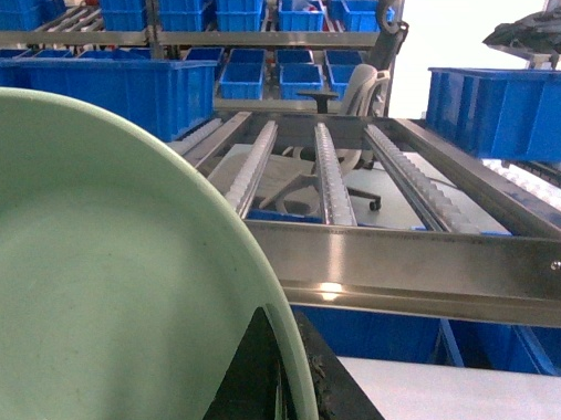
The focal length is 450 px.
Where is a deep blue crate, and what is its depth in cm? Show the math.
Position in the image: (513, 114)
Edges: (504, 157), (507, 71)
Apparent span = sqrt((507 - 504)^2 + (157 - 71)^2) = 86 px
Physical span ≈ 16.4 cm
Distance from the camera = focal length * physical span / apparent span = 450 * 16.4 / 86 = 85.8 cm
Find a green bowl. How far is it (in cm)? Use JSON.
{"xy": [71, 285], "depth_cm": 12.0}
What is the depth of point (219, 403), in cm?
7.0
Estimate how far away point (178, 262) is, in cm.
10.6
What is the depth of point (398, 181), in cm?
82.4
